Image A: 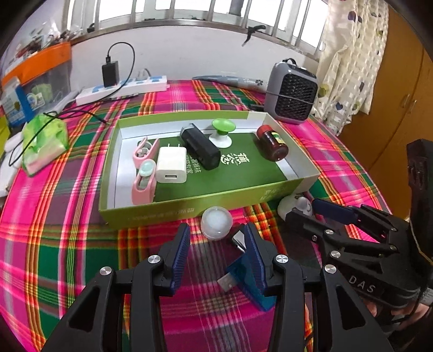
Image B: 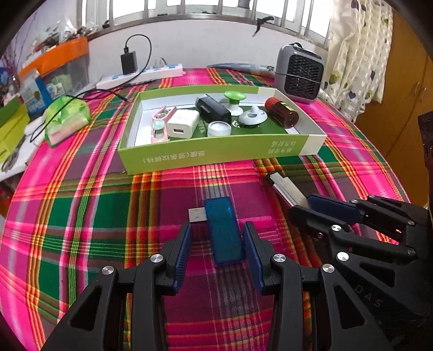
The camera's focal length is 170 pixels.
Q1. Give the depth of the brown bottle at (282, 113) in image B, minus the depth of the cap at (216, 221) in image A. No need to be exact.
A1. 8 cm

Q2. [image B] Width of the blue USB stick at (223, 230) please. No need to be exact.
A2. 2 cm

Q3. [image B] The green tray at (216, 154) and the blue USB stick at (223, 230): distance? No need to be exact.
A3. 8 cm

